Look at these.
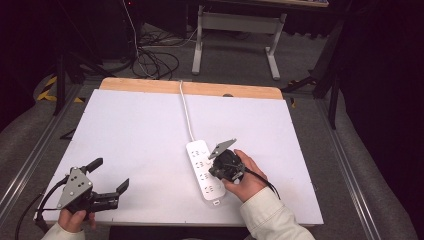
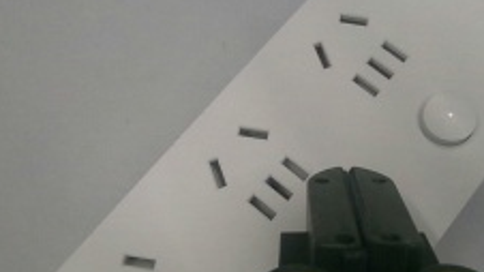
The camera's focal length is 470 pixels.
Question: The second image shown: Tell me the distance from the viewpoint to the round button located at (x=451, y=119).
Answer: 4.7 inches

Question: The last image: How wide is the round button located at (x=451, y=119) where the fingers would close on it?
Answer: 0.6 inches

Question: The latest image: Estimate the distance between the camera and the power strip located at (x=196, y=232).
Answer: 4.5 inches

